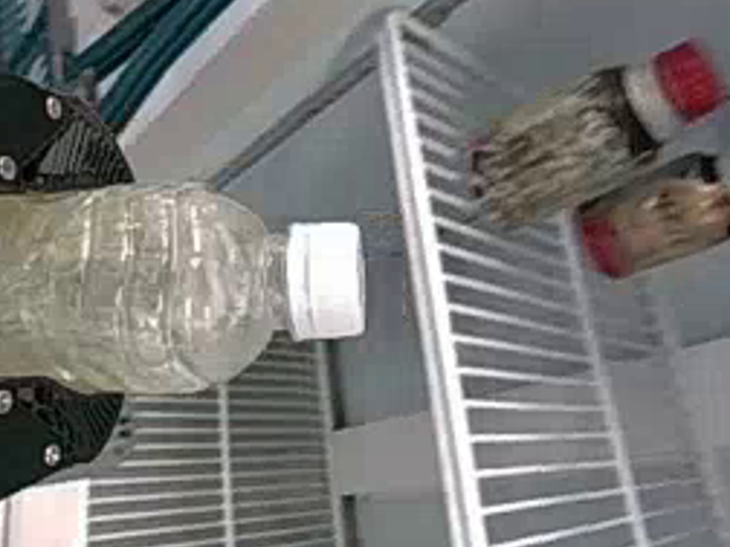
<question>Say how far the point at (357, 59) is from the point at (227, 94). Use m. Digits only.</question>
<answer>0.099</answer>
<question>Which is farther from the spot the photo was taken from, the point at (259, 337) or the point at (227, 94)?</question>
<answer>point at (227, 94)</answer>
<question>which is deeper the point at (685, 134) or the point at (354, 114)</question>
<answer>point at (685, 134)</answer>
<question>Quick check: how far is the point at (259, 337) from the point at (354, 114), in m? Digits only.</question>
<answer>0.373</answer>
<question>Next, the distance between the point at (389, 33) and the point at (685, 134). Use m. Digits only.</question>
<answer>0.342</answer>
